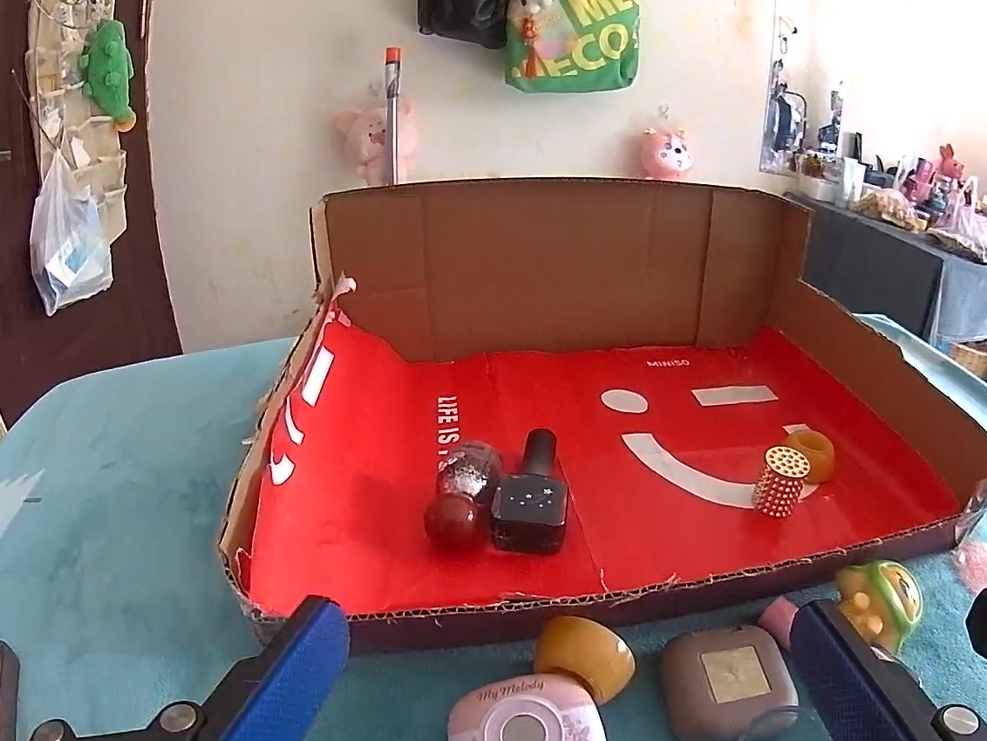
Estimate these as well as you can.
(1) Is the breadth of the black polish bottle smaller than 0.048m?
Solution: yes
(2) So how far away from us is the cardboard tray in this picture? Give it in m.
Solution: 0.369m
